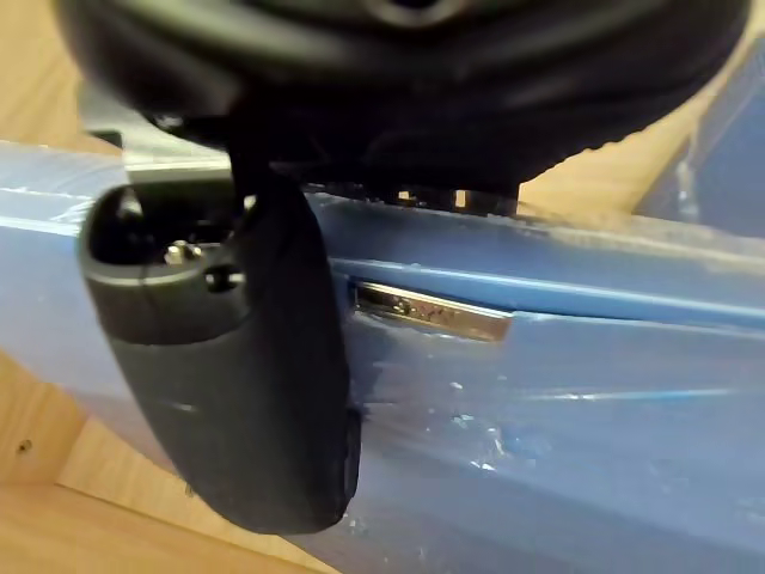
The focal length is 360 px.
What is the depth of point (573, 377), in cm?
7.8
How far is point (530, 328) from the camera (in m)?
0.071
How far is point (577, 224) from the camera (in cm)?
7.0
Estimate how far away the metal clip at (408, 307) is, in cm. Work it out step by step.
True span ~ 3.1 cm
Opposite edges: (355, 295), (506, 329)
Span in the image = sqrt((506 - 355)**2 + (329 - 295)**2) = 155 px
Distance from the camera = focal length * true span / span in the image = 360 * 3.1 / 155 = 7.2 cm
